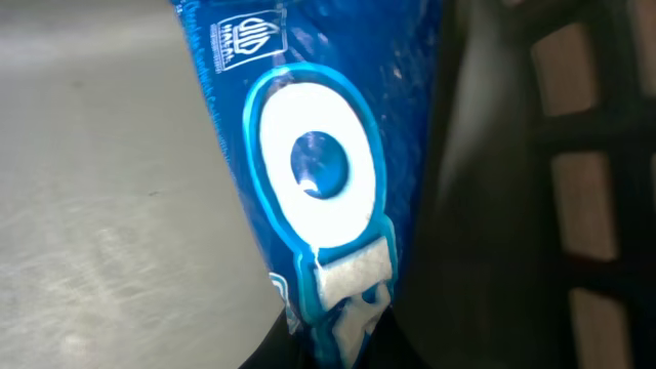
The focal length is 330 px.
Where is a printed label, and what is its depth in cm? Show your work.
Pixel: (249, 35)
Edge pixels: (212, 48), (285, 26)
Span in pixels = sqrt((285 - 212)^2 + (48 - 26)^2) = 76 px
Actual span ≈ 1.5 cm
Depth = focal length * actual span / span in pixels = 330 * 1.5 / 76 = 6.5 cm
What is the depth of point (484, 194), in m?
0.103
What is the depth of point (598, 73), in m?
0.075
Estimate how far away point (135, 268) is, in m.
0.095
